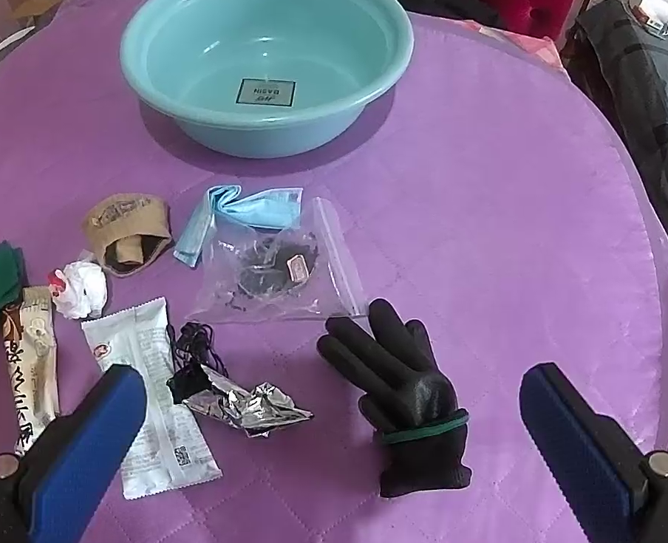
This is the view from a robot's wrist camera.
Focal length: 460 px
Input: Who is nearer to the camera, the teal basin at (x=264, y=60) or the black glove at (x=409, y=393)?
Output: the black glove
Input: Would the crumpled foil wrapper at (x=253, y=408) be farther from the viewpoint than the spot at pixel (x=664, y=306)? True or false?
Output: false
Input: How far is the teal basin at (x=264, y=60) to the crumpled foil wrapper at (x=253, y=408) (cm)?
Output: 36.8 centimeters
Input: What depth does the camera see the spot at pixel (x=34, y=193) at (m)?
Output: 0.375 meters
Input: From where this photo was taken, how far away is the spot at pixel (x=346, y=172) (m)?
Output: 0.410 meters
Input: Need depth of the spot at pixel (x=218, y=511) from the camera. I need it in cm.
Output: 28.3 centimeters
